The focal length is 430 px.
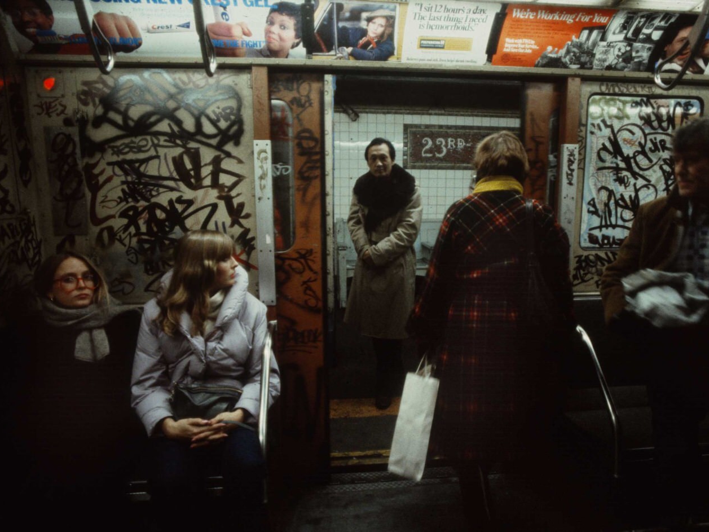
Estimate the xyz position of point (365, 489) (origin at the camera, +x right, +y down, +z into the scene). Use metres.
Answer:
(0.08, 1.55, 3.00)

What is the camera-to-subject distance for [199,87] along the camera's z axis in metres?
2.70

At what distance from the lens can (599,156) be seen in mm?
3074

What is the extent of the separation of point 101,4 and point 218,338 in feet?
6.72

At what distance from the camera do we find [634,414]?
3.67 meters

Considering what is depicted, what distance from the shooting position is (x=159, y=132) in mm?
2724

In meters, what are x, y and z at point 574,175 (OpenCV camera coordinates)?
(1.55, -0.64, 3.02)

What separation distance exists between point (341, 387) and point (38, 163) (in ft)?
10.7

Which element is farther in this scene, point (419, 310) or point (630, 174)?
point (630, 174)

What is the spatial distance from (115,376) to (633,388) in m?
4.26

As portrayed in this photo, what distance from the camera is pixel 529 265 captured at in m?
2.04

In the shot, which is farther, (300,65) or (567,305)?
(300,65)

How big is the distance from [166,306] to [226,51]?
1573 mm

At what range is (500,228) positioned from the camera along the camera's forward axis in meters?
2.05

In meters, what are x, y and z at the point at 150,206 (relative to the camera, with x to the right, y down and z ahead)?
(-1.30, -0.38, 2.78)

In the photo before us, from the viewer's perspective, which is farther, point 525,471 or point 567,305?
point 525,471

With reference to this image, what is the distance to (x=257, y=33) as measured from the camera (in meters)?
2.63

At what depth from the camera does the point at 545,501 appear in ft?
9.26

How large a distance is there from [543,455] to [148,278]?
101 inches

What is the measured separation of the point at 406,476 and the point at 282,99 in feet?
7.56

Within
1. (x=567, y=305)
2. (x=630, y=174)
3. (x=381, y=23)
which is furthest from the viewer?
(x=630, y=174)

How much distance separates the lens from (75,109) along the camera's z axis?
2658 millimetres

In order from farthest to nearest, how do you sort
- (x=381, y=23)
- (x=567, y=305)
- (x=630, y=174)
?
1. (x=630, y=174)
2. (x=381, y=23)
3. (x=567, y=305)
